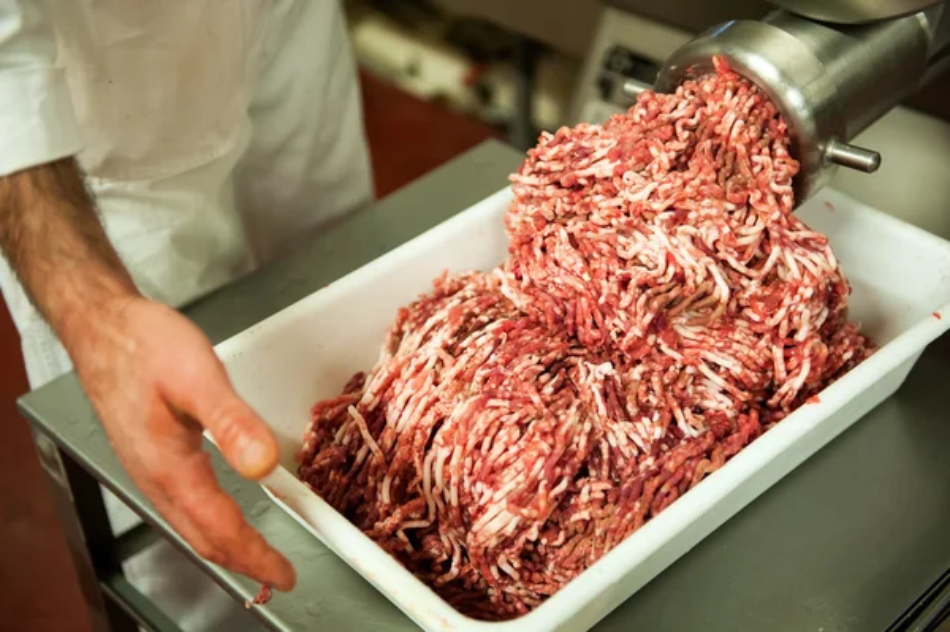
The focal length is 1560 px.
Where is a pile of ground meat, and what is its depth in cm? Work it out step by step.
Location: (594, 350)
Edge pixels: (390, 550), (794, 160)
Size in the image = √((794 − 390)² + (550 − 160)²) = 562 px
Actual size ≈ 37.0 cm
Distance = focal length × actual size ÷ size in the image = 1560 × 37.0 ÷ 562 = 102.7 cm
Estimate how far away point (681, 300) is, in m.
1.021
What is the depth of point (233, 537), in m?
0.826
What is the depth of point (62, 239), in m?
0.937
